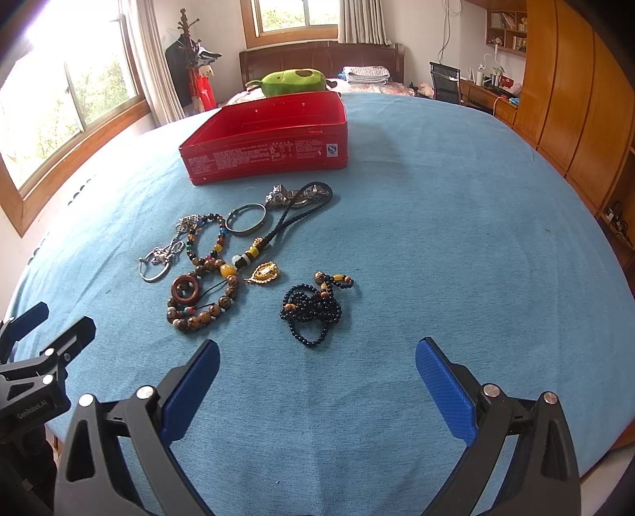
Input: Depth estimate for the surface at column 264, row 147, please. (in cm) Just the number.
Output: 29.2
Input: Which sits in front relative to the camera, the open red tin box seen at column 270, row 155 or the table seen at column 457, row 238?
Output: table
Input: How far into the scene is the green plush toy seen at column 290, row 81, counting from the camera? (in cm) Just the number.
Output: 50.9
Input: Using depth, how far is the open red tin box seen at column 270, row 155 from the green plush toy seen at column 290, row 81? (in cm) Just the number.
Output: 40.7
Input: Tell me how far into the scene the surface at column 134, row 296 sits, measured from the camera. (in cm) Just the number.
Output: 21.7
